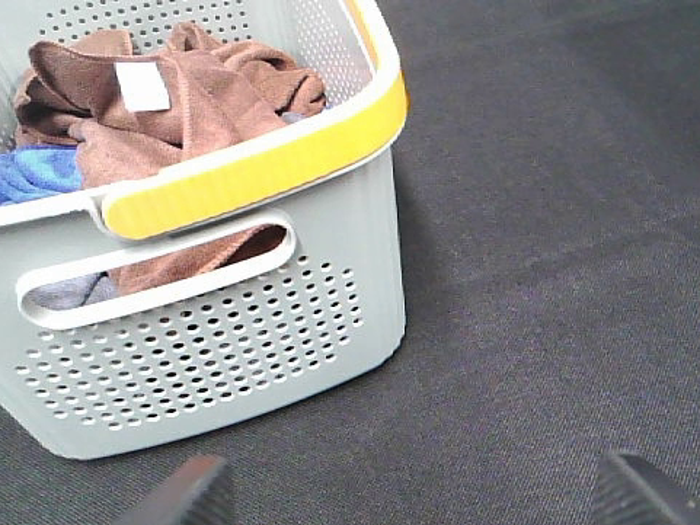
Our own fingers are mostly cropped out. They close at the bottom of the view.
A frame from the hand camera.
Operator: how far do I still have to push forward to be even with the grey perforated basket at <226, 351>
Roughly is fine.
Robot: Roughly 24 cm ahead of the tips.
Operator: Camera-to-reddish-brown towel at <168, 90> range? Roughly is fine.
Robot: Close to 47 cm.
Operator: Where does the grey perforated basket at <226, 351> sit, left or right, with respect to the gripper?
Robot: Left, no doubt.
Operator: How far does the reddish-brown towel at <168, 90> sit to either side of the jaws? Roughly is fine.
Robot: Approximately 15 cm left.
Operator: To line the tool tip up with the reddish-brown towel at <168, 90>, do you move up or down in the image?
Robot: Up, in its own frame.
